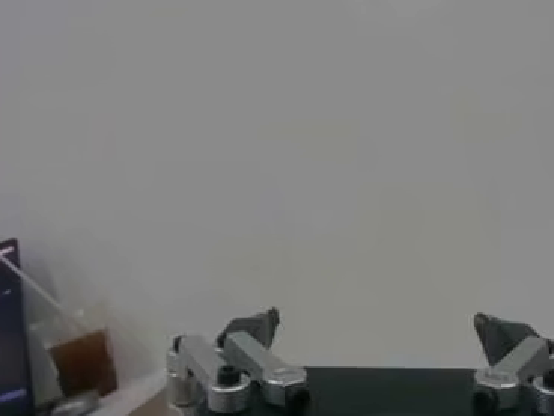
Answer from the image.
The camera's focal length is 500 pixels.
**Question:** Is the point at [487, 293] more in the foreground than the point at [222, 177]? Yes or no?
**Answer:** Yes.

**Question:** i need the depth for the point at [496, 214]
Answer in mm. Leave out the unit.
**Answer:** 577

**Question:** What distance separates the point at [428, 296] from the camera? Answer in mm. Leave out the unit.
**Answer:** 602

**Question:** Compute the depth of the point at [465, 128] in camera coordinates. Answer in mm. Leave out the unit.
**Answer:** 588

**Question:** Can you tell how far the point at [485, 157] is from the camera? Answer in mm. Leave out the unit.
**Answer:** 580

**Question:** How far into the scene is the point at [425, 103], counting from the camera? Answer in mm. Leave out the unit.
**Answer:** 603

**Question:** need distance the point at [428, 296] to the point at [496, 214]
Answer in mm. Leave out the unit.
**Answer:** 131

